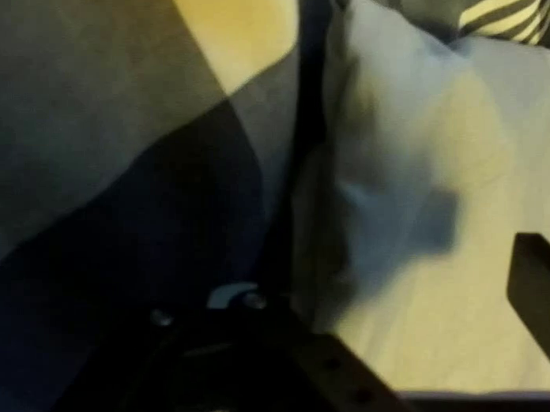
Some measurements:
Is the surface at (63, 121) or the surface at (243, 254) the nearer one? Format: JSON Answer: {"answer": "surface at (63, 121)"}
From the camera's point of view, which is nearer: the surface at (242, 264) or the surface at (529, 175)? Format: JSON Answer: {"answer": "surface at (242, 264)"}
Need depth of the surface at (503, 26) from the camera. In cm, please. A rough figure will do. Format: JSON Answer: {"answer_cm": 22}
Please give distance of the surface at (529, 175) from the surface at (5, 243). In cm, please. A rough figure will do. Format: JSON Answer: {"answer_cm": 17}
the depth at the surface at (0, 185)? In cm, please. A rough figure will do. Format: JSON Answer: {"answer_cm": 10}
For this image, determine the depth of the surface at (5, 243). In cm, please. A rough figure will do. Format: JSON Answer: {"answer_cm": 10}
